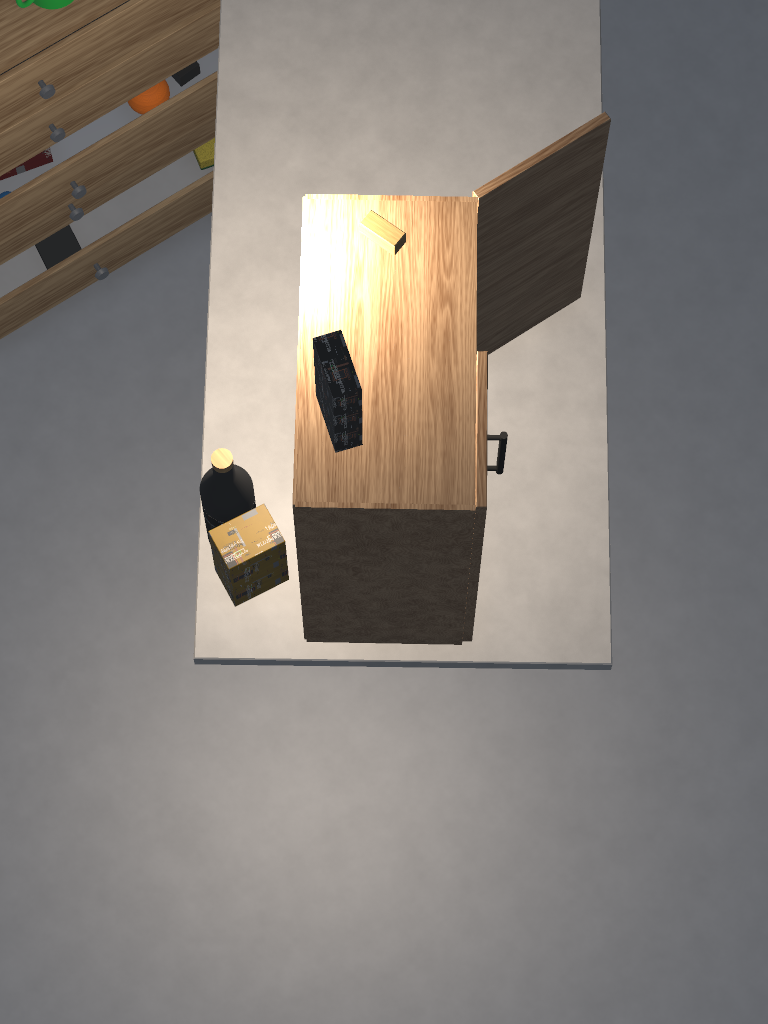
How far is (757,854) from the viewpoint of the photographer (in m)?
4.555

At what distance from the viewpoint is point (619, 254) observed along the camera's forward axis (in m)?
4.962

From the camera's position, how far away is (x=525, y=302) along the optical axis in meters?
3.833

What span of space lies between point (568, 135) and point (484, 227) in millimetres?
170

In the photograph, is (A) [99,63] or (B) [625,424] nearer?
(A) [99,63]

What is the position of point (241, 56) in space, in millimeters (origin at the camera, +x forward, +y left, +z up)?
(4111, 226, 722)

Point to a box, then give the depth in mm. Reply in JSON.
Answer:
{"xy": [249, 555], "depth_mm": 3639}

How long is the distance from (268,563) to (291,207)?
24.95 inches

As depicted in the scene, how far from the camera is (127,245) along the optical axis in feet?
15.991

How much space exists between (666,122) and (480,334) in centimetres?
138.8

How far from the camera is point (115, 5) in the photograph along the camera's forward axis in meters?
4.288

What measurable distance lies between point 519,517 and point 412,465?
599 millimetres

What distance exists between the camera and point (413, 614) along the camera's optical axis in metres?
3.642

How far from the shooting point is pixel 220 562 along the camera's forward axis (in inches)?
145.36

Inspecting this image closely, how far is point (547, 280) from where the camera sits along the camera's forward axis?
12.504ft

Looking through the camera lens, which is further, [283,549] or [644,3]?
[644,3]

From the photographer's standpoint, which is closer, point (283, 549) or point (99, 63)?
point (283, 549)

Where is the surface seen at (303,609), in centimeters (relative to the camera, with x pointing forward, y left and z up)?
(364.2, 11.3, -13.7)
